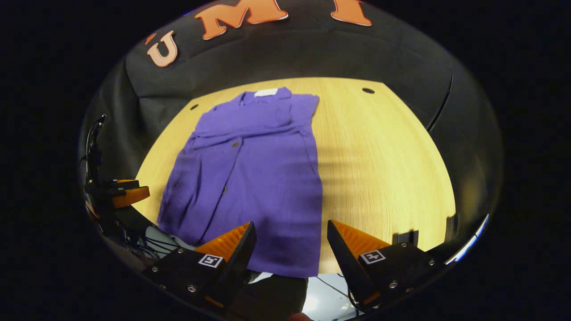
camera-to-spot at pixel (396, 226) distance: 18 centimeters
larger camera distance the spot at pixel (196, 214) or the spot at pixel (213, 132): The spot at pixel (213, 132)
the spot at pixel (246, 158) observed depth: 29 centimeters
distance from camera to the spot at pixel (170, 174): 32 centimeters
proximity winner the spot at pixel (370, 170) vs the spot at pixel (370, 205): The spot at pixel (370, 205)
